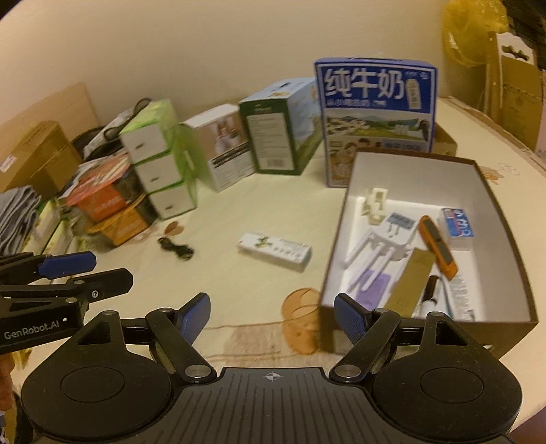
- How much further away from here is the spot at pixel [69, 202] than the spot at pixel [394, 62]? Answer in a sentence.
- The difference in camera distance, the spot at pixel [69, 202] minus the spot at pixel [394, 62], is 4.9 inches.
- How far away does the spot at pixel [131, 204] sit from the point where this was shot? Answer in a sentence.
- In camera coordinates, the spot at pixel [131, 204] has a depth of 21.0 inches.
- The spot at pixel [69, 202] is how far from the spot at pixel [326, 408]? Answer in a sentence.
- The spot at pixel [69, 202] lies at a distance from the spot at pixel [326, 408] of about 25.6 inches.
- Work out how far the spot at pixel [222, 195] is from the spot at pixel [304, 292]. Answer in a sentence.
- The 3D distance between the spot at pixel [222, 195] and the spot at pixel [304, 292] comes to 13.9 inches.
